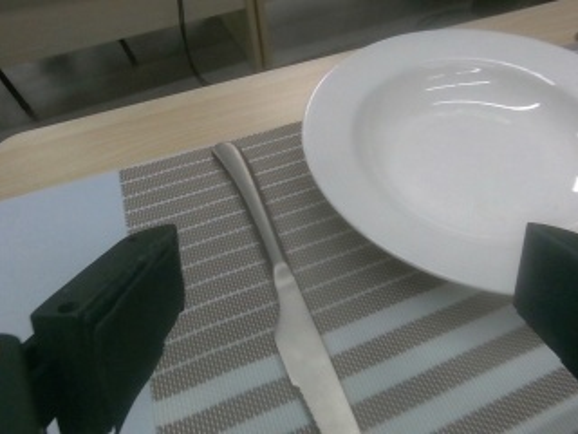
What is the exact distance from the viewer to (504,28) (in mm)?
379

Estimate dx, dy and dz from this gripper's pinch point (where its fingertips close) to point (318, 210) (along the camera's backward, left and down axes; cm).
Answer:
(-12.0, -0.2, -1.1)

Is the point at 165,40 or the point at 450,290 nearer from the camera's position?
the point at 450,290

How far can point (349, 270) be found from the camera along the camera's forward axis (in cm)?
20.7

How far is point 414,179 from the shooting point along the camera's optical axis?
234mm

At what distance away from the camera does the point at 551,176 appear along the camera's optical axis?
226 mm

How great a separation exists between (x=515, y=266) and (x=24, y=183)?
12.82 inches

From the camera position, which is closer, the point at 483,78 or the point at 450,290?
the point at 450,290

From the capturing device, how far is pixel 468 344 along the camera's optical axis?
0.585ft

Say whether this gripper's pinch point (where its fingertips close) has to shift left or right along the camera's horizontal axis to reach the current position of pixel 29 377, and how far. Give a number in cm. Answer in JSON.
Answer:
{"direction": "left", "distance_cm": 5.2}

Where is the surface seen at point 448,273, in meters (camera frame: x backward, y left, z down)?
(-0.165, -0.069, 0.024)

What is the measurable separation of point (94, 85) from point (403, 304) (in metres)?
1.588

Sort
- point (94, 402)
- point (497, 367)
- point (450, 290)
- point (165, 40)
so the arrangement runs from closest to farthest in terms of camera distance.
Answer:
point (94, 402) → point (497, 367) → point (450, 290) → point (165, 40)

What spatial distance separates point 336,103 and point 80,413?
21.6 cm

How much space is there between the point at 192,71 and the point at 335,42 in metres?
0.543

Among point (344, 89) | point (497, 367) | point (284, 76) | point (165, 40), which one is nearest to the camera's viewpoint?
point (497, 367)

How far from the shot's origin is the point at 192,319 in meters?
0.197

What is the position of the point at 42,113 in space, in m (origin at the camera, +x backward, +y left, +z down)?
(-1.410, 0.858, -0.363)

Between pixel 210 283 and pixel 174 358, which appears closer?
pixel 174 358

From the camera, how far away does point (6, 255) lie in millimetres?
231

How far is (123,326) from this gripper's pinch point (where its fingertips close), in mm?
63

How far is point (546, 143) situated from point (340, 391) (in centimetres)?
20.0

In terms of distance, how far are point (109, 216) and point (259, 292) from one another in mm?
108

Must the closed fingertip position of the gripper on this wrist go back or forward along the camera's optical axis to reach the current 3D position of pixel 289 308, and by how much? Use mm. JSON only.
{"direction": "forward", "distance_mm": 83}

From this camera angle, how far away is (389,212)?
196mm

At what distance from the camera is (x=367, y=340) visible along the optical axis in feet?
0.603

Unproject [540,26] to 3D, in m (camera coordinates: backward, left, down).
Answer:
(-0.377, -0.253, -0.192)
